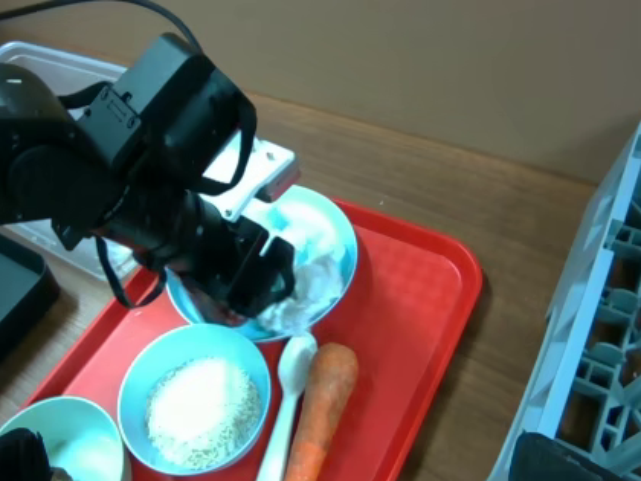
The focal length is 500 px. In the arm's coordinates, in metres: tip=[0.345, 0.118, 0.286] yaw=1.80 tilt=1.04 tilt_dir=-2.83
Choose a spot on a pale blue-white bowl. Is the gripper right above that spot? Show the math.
Pale blue-white bowl: at (194, 342)
Spot straight below the gripper: below the image
Error right in the image ≈ -0.103 m
Error up in the image ≈ 0.162 m
Image right, in the arm's axes = (cos(yaw), sin(yaw)) = (cos(1.80), sin(1.80)) = (-0.227, 0.974)
Image up, in the arm's axes = (-sin(yaw), cos(yaw)) = (-0.974, -0.227)
Move = error right × image right + error up × image up = -0.103 × (-0.227, 0.974) + 0.162 × (-0.974, -0.227) = (-0.134, -0.137) m
New position = tip + move = (0.345, 0.118) + (-0.134, -0.137) = (0.211, -0.019) m
Length of the move = √((-0.134)² + (-0.137)²) = 0.192 m
Lined up (within 0.02 m)? 0.192 ≥ 0.02, so no
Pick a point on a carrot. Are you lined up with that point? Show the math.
Carrot: at (333, 374)
Spot straight below the gripper: below the image
Error right in the image ≈ 0.009 m
Error up in the image ≈ 0.126 m
Image right, in the arm's axes = (cos(yaw), sin(yaw)) = (cos(1.80), sin(1.80)) = (-0.227, 0.974)
Image up, in the arm's axes = (-sin(yaw), cos(yaw)) = (-0.974, -0.227)
Move = error right × image right + error up × image up = 0.009 × (-0.227, 0.974) + 0.126 × (-0.974, -0.227) = (-0.125, -0.020) m
New position = tip + move = (0.345, 0.118) + (-0.125, -0.020) = (0.220, 0.098) m
Length of the move = √((-0.125)² + (-0.020)²) = 0.127 m
Lined up (within 0.02 m)? 0.127 ≥ 0.02, so no
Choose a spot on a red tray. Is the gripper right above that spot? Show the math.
Red tray: at (397, 319)
Spot straight below the gripper: below the image
Error right in the image ≈ 0.067 m
Error up in the image ≈ 0.191 m
Image right, in the arm's axes = (cos(yaw), sin(yaw)) = (cos(1.80), sin(1.80)) = (-0.227, 0.974)
Image up, in the arm's axes = (-sin(yaw), cos(yaw)) = (-0.974, -0.227)
Move = error right × image right + error up × image up = 0.067 × (-0.227, 0.974) + 0.191 × (-0.974, -0.227) = (-0.201, 0.022) m
New position = tip + move = (0.345, 0.118) + (-0.201, 0.022) = (0.144, 0.140) m
Length of the move = √((-0.201)² + 0.022²) = 0.202 m
Lined up (within 0.02 m)? 0.202 ≥ 0.02, so no
